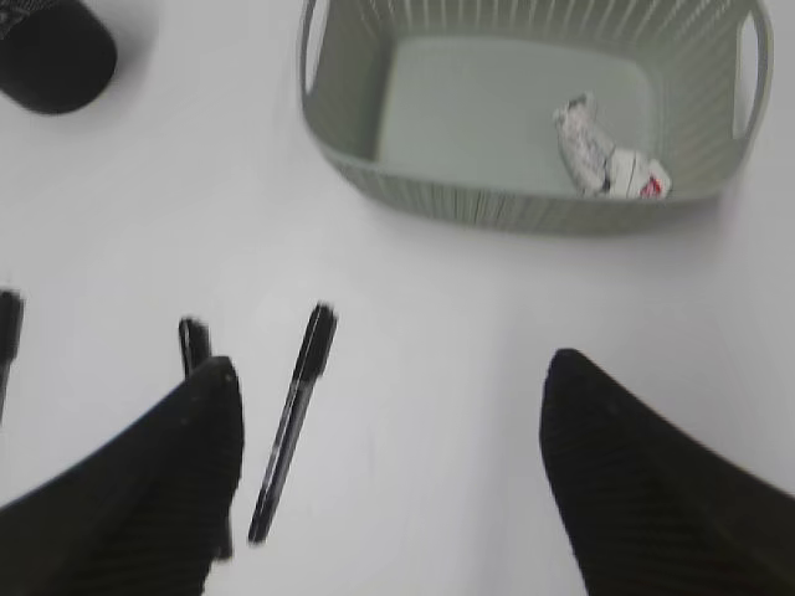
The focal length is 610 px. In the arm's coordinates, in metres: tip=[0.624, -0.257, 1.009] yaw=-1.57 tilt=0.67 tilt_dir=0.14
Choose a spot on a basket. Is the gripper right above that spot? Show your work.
Basket: pixel (431, 98)
Going straight down, the gripper lands at: (430, 415)
Offset right in the image ≈ 0.006 m
Offset up in the image ≈ 0.185 m
Image right, in the arm's axes = (cos(yaw), sin(yaw)) = (cos(-1.57), sin(-1.57)) = (0.001, -1.000)
Image up, in the arm's axes = (-sin(yaw), cos(yaw)) = (1.000, 0.001)
Move = offset right × image right + offset up × image up = 0.006 × (0.001, -1.000) + 0.185 × (1.000, 0.001) = (0.185, -0.006) m
Goal = tip + move = (0.624, -0.257) + (0.185, -0.006) = (0.809, -0.263) m
Length of the move = √(0.185² + (-0.006)²) = 0.185 m
Lined up (within 0.02 m)? 0.185 ≥ 0.02, so no
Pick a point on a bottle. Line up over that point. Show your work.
Bottle: pixel (59, 55)
Going straight down, the gripper lands at: (430, 415)
Offset right in the image ≈ -0.210 m
Offset up in the image ≈ 0.207 m
Image right, in the arm's axes = (cos(yaw), sin(yaw)) = (cos(-1.57), sin(-1.57)) = (0.001, -1.000)
Image up, in the arm's axes = (-sin(yaw), cos(yaw)) = (1.000, 0.001)
Move = offset right × image right + offset up × image up = -0.210 × (0.001, -1.000) + 0.207 × (1.000, 0.001) = (0.207, 0.210) m
Goal = tip + move = (0.624, -0.257) + (0.207, 0.210) = (0.831, -0.047) m
Length of the move = √(0.207² + 0.210²) = 0.295 m
Lined up before moving (within 0.02 m)? 0.295 ≥ 0.02, so no
